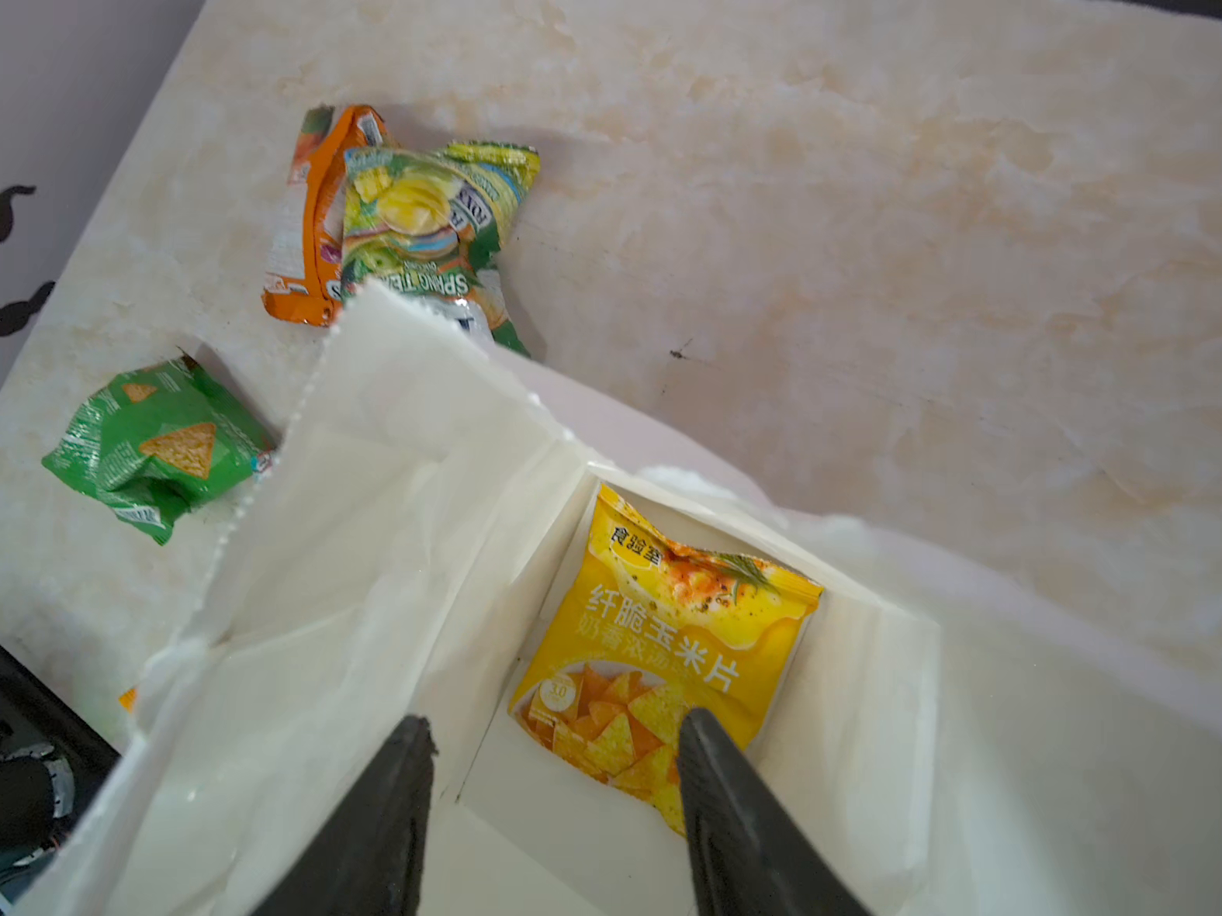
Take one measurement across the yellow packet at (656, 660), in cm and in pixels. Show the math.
Real size ≈ 14.0 cm
Opposite edges: (600, 781), (707, 551)
Size in the image = sqrt((707 - 600)^2 + (781 - 551)^2) = 254 px
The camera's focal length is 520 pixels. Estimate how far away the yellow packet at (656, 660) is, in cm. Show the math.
Distance = focal length * real size / size in the image = 520 * 14.0 / 254 = 28.7 cm
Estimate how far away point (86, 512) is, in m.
0.423
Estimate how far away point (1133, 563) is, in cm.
27.1
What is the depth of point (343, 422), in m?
0.090
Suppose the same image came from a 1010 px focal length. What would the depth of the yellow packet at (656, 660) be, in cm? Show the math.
Distance = focal length * real size / size in the image = 1010 * 14.0 / 254 = 55.7 cm
